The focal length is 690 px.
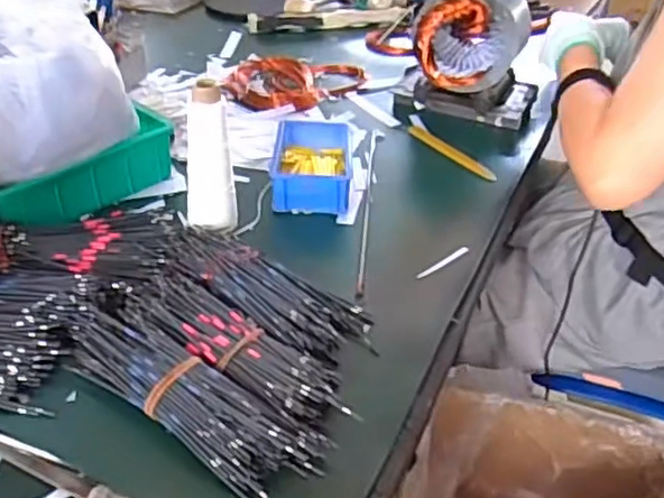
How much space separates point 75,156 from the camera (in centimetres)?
74.5

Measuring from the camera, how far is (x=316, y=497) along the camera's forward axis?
0.520 m

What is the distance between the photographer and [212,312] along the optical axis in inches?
24.93

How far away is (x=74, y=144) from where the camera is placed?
28.87 inches

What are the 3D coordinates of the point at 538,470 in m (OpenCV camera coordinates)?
(0.303, 0.325, 1.049)

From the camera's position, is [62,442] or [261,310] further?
[261,310]

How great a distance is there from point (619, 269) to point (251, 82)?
62.7 cm

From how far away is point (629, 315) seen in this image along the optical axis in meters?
0.962

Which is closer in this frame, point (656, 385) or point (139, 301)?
point (139, 301)

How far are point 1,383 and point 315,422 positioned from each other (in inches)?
10.58

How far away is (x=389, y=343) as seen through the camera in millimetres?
653

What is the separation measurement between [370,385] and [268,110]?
1.838ft

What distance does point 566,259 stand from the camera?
3.374 ft

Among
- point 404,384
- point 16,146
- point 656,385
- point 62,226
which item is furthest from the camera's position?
point 656,385

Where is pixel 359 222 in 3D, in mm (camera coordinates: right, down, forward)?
(32, -32, 818)

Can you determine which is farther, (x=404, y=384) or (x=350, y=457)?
(x=404, y=384)

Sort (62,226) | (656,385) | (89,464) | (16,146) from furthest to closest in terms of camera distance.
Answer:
(656,385) → (62,226) → (16,146) → (89,464)

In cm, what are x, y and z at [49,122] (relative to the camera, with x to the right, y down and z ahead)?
(-29.5, -13.2, 69.8)

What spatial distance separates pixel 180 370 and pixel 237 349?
0.173 ft

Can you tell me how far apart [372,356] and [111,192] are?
0.391 meters

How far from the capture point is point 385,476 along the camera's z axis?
546mm

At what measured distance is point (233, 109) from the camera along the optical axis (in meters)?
1.038

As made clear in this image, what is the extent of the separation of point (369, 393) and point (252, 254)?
201mm
